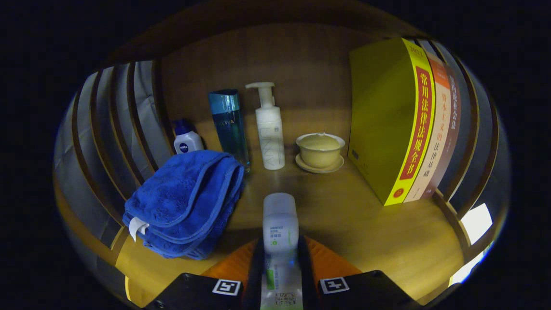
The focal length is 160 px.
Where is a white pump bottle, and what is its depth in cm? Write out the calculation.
Pixel: (269, 128)
Opposite edges: (257, 128), (282, 122)
Span in the image = sqrt((282 - 257)^2 + (128 - 122)^2) = 26 px
Physical span ≈ 4.5 cm
Depth = focal length * physical span / span in the image = 160 * 4.5 / 26 = 27.7 cm
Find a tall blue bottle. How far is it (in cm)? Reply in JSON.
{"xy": [229, 126], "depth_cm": 24.7}
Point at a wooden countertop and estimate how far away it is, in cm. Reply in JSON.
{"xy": [354, 225], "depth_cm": 18.0}
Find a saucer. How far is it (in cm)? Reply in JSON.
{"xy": [326, 170], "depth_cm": 27.3}
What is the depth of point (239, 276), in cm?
7.6
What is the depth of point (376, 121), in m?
0.186
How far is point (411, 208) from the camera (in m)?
0.185
